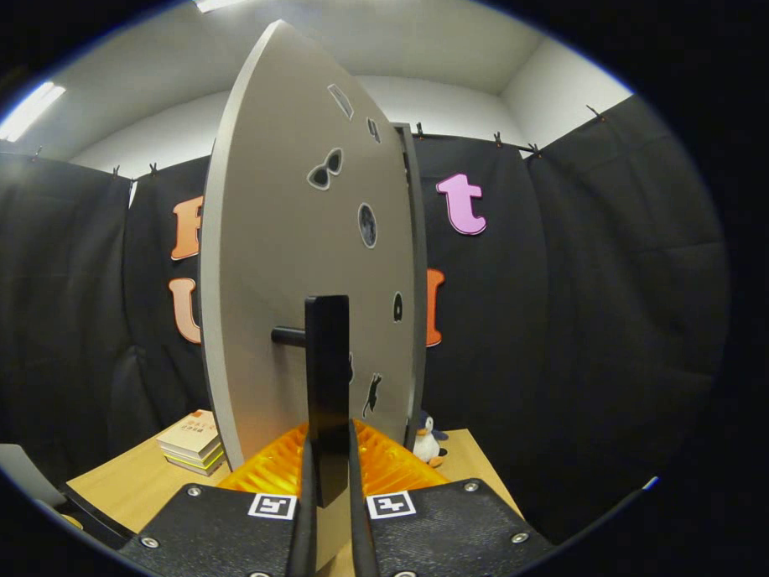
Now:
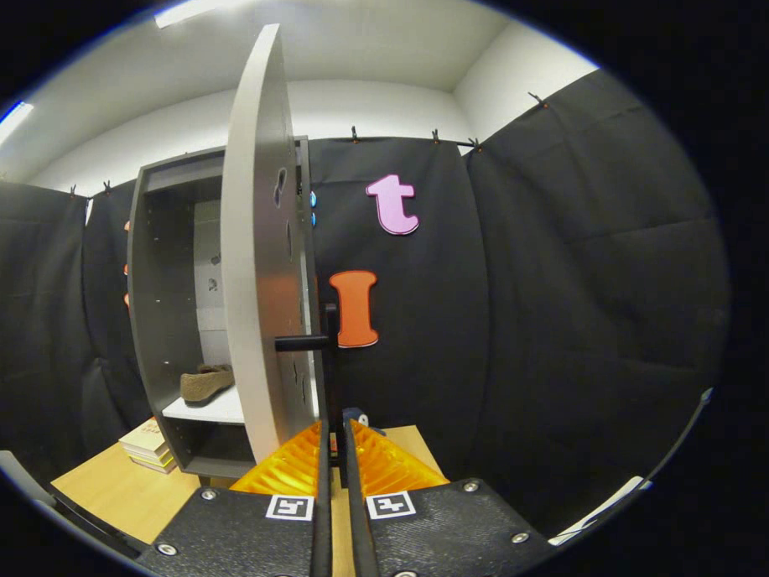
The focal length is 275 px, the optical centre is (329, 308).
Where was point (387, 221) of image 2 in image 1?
[457, 221]
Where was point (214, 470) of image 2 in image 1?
hidden
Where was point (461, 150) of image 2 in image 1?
[522, 155]
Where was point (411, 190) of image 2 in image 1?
[479, 191]
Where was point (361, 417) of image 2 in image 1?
[424, 419]
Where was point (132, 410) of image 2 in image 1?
[167, 404]
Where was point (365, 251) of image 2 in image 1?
[435, 249]
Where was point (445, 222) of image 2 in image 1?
[511, 225]
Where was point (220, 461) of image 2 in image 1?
hidden
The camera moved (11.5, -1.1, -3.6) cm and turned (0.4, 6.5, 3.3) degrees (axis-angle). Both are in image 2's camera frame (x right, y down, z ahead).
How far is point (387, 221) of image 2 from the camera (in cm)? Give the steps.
In image 1: (457, 221)
Lens distortion: too large to triangulate
Depth by eye ≈ 89.5 cm
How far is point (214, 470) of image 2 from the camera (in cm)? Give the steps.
In image 1: hidden, so can't triangulate
Depth by eye ≈ 48.2 cm
